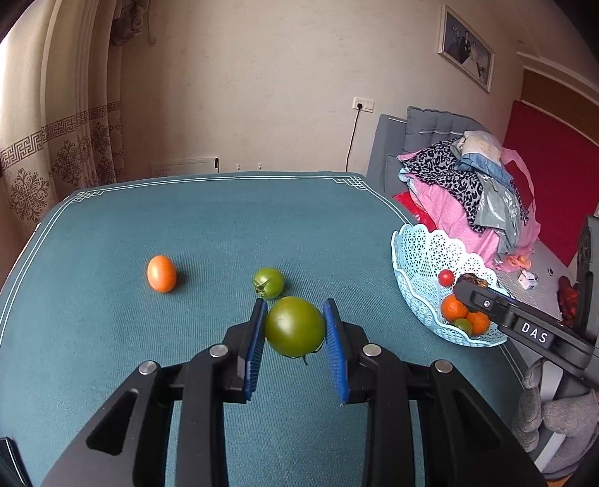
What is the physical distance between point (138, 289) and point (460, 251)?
470 millimetres

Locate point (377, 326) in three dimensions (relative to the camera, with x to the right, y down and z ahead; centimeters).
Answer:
(9.0, 9.5, 25.3)

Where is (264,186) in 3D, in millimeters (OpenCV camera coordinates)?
(-74, -121, 491)

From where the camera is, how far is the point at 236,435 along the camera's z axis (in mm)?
142

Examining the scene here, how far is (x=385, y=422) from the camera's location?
4.6 centimetres

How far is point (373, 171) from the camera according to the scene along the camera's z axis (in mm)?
1697

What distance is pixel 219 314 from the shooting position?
9.25 inches

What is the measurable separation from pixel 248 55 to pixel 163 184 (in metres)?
1.091

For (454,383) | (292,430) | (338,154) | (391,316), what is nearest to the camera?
(454,383)

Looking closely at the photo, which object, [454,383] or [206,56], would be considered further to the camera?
[206,56]

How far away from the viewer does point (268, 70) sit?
111.0cm

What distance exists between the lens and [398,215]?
470mm

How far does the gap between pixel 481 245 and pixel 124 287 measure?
1.371m

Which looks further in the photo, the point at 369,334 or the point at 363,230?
the point at 363,230

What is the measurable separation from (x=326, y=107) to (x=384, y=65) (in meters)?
0.582

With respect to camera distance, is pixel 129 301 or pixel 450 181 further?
pixel 450 181

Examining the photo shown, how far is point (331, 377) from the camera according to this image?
0.200 metres

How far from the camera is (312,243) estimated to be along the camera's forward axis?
358 mm

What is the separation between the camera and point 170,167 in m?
1.244

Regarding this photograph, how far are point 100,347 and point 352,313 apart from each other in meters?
0.284

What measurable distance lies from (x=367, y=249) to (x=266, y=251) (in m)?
0.159

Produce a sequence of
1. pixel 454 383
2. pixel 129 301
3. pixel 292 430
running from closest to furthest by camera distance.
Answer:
pixel 454 383 → pixel 292 430 → pixel 129 301

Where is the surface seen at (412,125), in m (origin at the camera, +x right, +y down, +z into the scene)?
(0.821, -0.848, 1.433)
